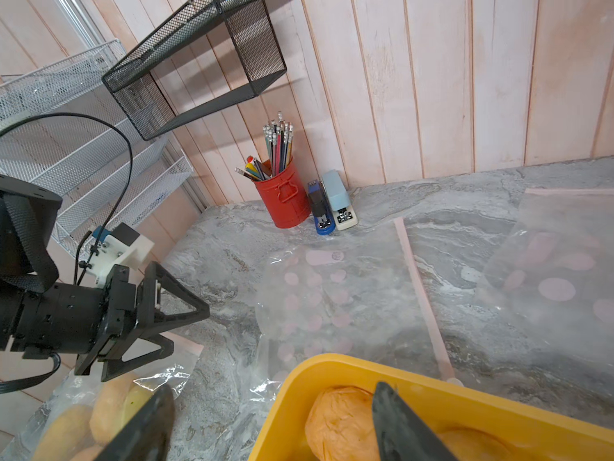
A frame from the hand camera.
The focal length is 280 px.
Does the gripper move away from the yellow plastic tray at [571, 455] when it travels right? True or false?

False

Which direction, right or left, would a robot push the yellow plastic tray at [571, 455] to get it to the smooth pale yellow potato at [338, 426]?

Left

